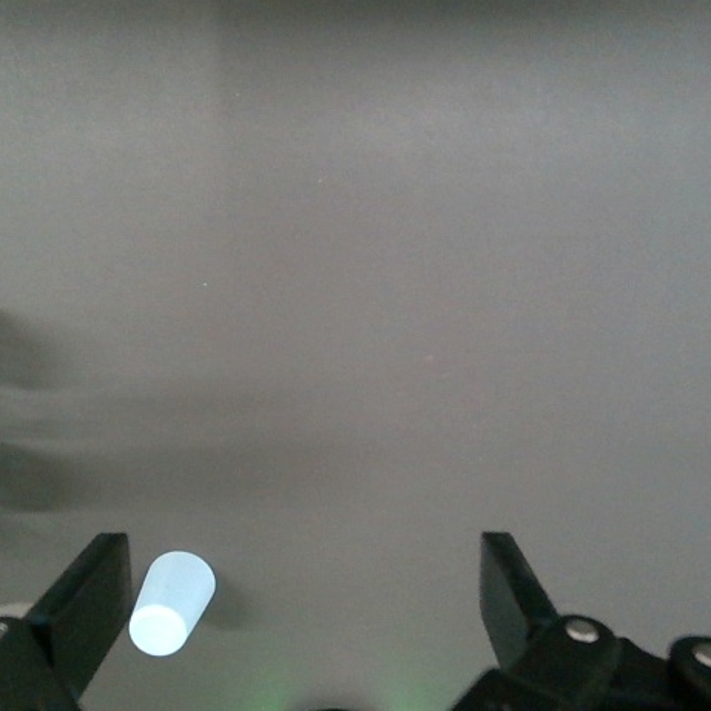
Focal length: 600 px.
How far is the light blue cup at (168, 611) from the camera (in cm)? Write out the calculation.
Real span ~ 10.5 cm
Edges: (150, 654), (192, 555)
Span in pixels = sqrt((192 - 150)**2 + (654 - 555)**2) = 108 px
Depth = focal length * real span / span in pixels = 600 * 10.5 / 108 = 58.3 cm
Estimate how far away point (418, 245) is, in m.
0.572
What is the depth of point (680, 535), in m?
0.633
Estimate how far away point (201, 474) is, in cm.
62.9
